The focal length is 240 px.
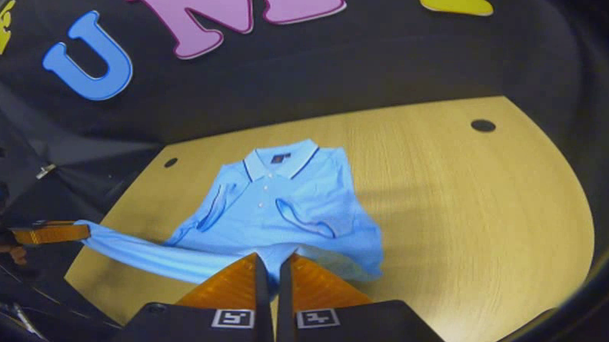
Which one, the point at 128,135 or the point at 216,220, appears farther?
the point at 128,135

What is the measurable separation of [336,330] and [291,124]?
2.050 ft

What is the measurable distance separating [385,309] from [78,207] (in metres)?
1.31

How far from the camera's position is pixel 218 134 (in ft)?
2.33

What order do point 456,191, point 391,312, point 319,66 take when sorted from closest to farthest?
point 391,312 < point 456,191 < point 319,66

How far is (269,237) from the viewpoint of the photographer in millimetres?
382

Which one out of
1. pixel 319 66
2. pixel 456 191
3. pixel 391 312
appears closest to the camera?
pixel 391 312

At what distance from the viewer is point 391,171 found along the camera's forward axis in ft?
1.39

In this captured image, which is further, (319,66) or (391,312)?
(319,66)

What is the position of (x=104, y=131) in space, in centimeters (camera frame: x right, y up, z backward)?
(-67.3, 16.0, -55.3)

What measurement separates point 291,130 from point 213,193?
0.28 metres

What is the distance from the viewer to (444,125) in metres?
0.46

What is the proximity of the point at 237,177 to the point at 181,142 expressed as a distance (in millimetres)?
382

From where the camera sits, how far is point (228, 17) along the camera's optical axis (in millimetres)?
340

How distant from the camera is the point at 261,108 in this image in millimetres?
597

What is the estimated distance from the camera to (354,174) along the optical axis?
448 mm

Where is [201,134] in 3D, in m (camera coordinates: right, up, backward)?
(-0.330, 0.137, -0.691)

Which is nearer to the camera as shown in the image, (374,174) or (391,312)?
(391,312)

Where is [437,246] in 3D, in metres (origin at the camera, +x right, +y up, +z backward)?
(0.205, -0.124, -0.281)

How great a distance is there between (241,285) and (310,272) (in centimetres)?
3.9

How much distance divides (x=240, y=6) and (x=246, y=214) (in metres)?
0.47

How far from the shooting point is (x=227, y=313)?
67 mm

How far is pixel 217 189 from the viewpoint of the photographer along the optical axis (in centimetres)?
50.6
